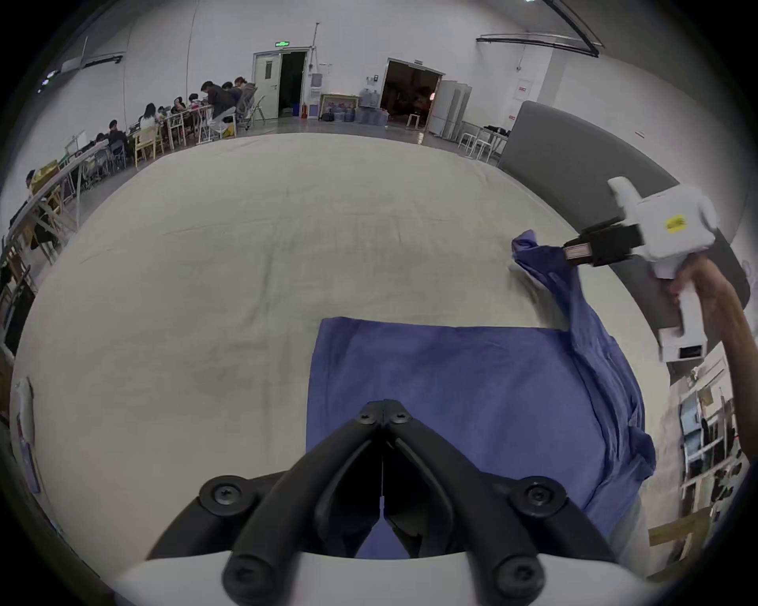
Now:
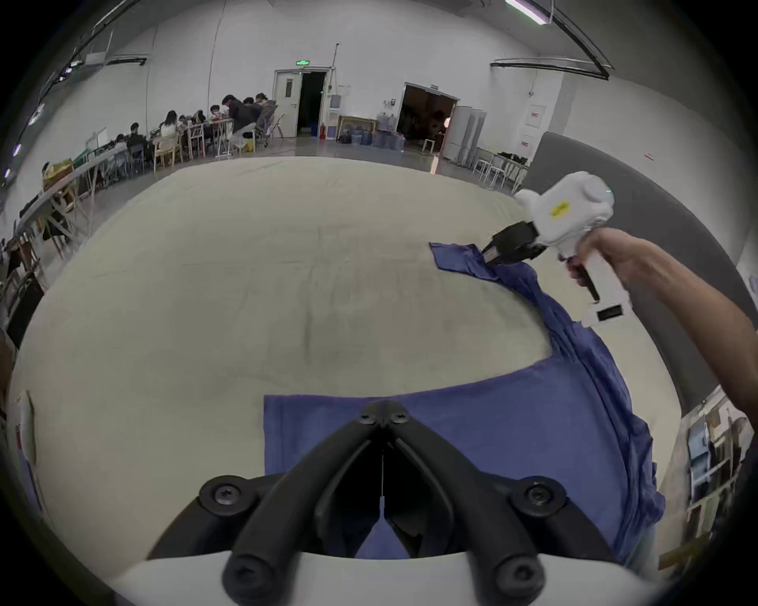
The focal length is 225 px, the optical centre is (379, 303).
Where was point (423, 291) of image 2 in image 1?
[392, 236]
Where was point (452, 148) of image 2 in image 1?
[437, 122]
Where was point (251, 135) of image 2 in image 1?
[232, 119]
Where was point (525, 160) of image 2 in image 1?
[509, 133]
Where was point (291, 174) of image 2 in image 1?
[270, 148]
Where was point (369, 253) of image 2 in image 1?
[342, 207]
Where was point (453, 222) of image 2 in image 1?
[429, 182]
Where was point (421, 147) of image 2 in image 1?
[405, 122]
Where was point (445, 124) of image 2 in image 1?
[430, 99]
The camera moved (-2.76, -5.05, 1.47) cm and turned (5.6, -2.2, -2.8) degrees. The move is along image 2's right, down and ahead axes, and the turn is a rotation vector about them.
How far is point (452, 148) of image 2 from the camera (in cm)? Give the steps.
Same point in image 1: (437, 122)
Lens distortion: too large to triangulate
Estimated depth ≈ 527.5 cm
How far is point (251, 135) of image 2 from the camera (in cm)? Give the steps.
Same point in image 1: (232, 119)
Lens distortion: too large to triangulate
Estimated depth ≈ 293.7 cm
